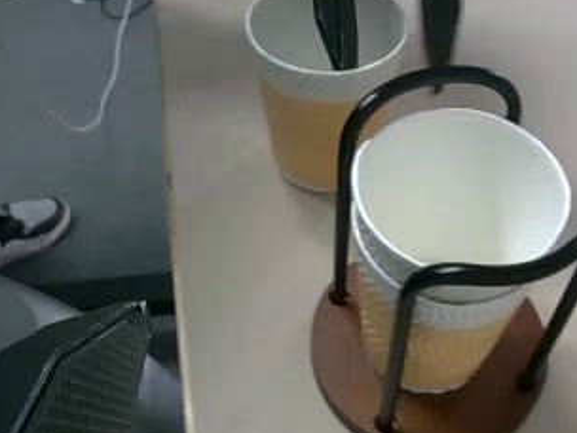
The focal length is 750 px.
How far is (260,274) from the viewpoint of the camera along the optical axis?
0.355 metres

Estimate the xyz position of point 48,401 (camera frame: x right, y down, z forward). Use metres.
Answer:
(-0.023, 0.018, 0.074)

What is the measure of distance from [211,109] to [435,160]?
0.179 metres

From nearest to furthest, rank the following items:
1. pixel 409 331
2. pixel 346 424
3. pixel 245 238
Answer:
pixel 409 331, pixel 346 424, pixel 245 238

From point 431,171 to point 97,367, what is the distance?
0.205m

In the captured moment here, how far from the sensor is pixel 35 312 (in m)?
0.471

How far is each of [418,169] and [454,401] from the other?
0.333 ft

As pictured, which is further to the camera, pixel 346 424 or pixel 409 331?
pixel 346 424

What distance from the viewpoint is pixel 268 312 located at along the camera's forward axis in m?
0.342

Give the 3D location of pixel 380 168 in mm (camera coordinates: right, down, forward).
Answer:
(33, -17, 266)

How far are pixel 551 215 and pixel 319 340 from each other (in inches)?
4.83

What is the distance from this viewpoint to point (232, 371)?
325 mm

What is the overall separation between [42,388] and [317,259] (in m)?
0.288

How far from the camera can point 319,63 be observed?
1.223 feet

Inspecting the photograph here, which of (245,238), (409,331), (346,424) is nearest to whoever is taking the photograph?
(409,331)

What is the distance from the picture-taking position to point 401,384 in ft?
0.998

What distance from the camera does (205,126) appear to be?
1.351ft

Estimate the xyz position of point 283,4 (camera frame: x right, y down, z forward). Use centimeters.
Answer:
(-0.2, -10.0, 35.8)

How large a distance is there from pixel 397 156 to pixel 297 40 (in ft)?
0.401

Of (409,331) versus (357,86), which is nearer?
(409,331)

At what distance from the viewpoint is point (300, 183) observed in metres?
0.383

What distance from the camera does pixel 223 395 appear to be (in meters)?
0.318

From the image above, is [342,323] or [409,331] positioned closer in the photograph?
[409,331]
